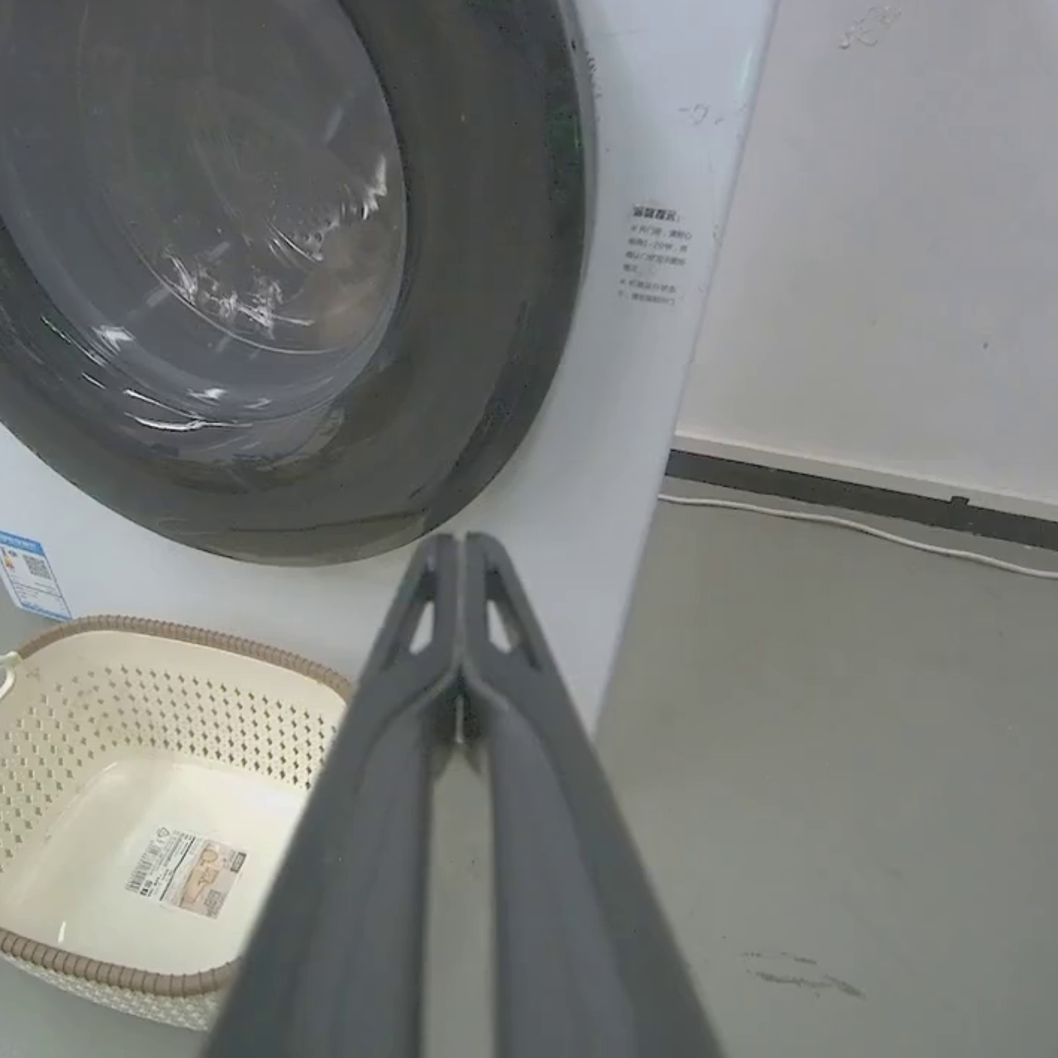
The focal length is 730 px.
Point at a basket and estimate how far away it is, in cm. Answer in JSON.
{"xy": [82, 836], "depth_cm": 60.3}
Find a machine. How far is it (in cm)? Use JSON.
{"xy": [289, 226], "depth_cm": 45.8}
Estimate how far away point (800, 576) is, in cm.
88.4
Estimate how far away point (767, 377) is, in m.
0.918
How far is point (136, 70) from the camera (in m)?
0.429
